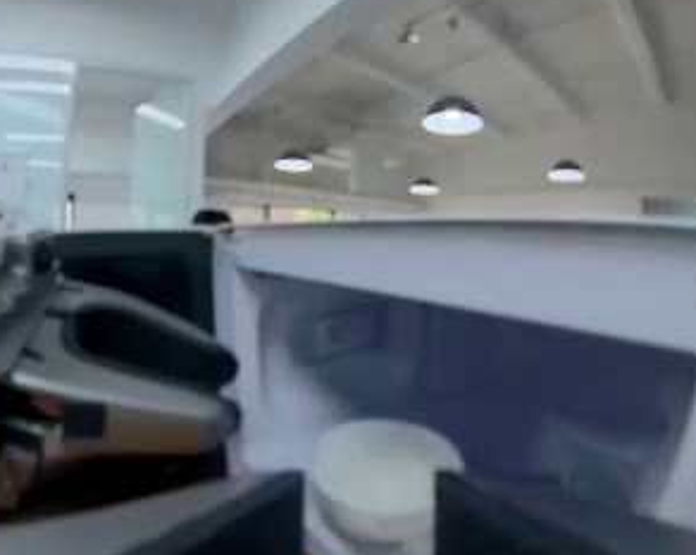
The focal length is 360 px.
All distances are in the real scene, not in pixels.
From pixel (113, 60) to pixel (151, 134) it is 0.7 meters.
Of the pair pixel (153, 51) and pixel (408, 39), the one farther out is pixel (408, 39).
The camera's distance to pixel (113, 60) comes out to 2.3 meters.
